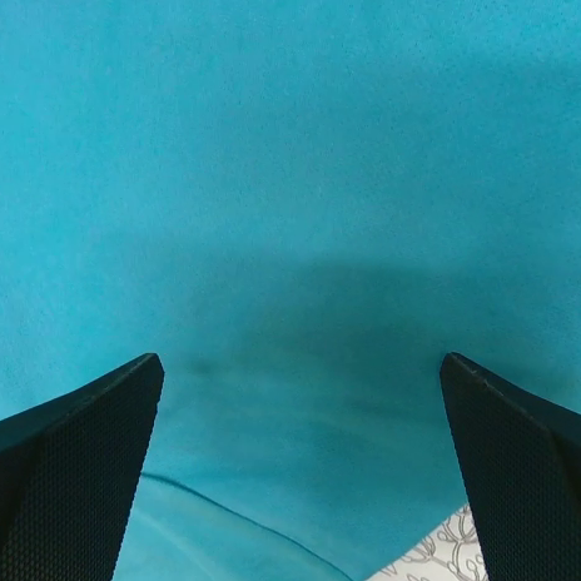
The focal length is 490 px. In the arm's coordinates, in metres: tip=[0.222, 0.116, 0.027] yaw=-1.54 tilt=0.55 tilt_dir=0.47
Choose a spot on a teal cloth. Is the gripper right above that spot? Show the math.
Teal cloth: pixel (299, 195)
Where the gripper would land: (311, 344)
Gap right in the image ≈ -0.005 m
Gap up in the image ≈ 0.048 m
Image right, in the arm's axes = (cos(yaw), sin(yaw)) = (cos(-1.54), sin(-1.54)) = (0.031, -1.000)
Image up, in the arm's axes = (-sin(yaw), cos(yaw)) = (1.000, 0.031)
Move = gap right · image right + gap up · image up = -0.005 · (0.031, -1.000) + 0.048 · (1.000, 0.031) = (0.048, 0.006) m
Goal = tip + move = (0.222, 0.116) + (0.048, 0.006) = (0.270, 0.122) m
Distance to move = √(0.048² + 0.006²) = 0.048 m
Lined up (within 0.02 m)? 0.048 ≥ 0.02, so no
